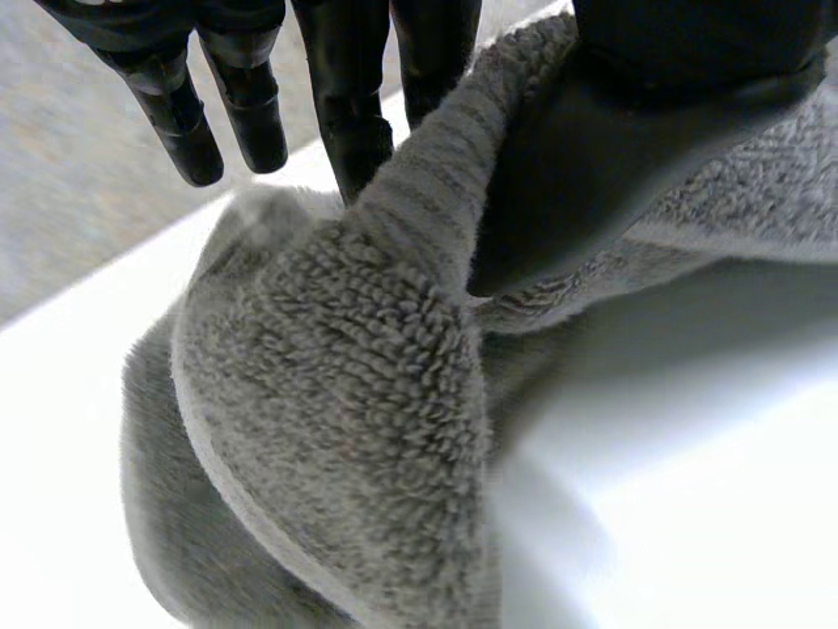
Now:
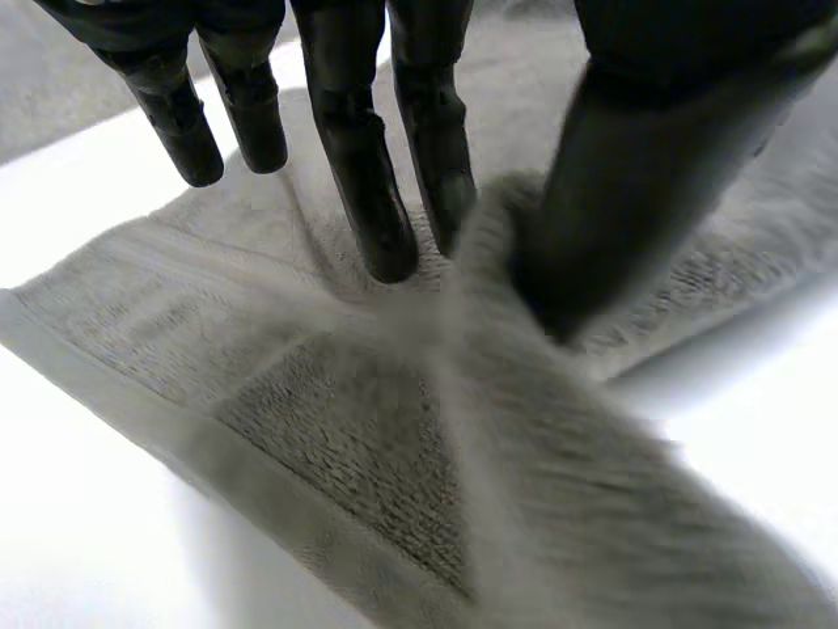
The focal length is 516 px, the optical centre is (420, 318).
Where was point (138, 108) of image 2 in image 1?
[293, 155]
